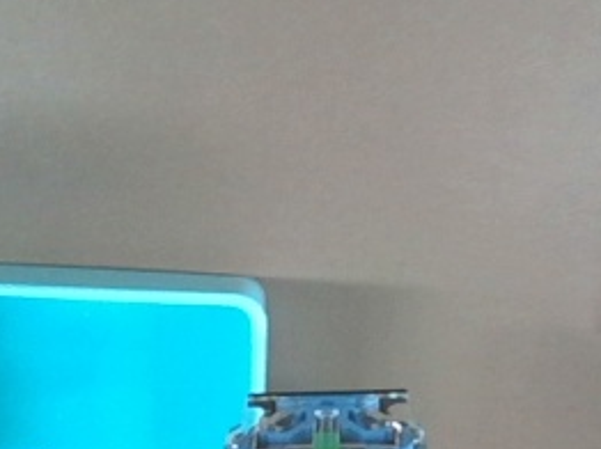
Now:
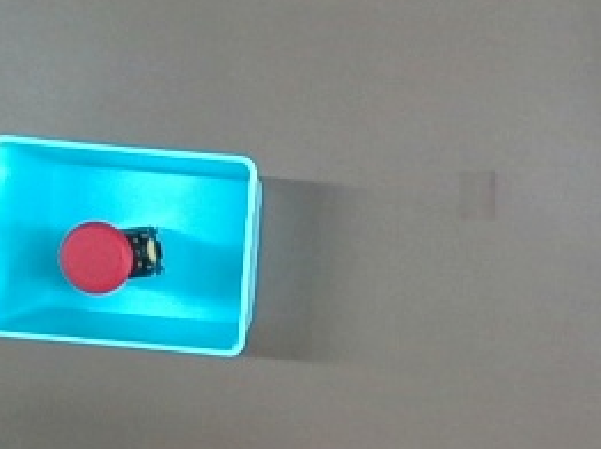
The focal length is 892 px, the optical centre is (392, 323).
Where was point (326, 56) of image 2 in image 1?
[366, 59]
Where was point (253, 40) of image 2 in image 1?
[232, 33]
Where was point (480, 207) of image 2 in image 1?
out of view
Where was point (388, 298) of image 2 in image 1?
out of view
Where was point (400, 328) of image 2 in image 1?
out of view
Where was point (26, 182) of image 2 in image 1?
out of view
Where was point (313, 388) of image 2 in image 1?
out of view
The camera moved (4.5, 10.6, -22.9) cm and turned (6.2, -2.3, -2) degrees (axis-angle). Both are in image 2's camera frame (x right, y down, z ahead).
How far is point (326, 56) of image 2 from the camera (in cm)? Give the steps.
Same point in image 1: (366, 59)
Lens distortion: small
With the camera's turn undone = (366, 59) rotated by (-6.2, 2.3, 2) degrees = (409, 161)
Parallax in y = 161 - 56 = 105 px
Pixels from centre = 161 - 323 = -162 px
Depth = (focal length · move down - pixels from centre · move ahead) / parallax = (892 · 10.6 - (-162) · (-22.9)) / 105 = (9455.2 - 3709.8) / 105 = 5745.4 / 105 = 54.7 cm
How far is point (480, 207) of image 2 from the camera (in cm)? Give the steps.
Same point in image 1: out of view, so can't triangulate
Depth by eye ≈ 54.9 cm
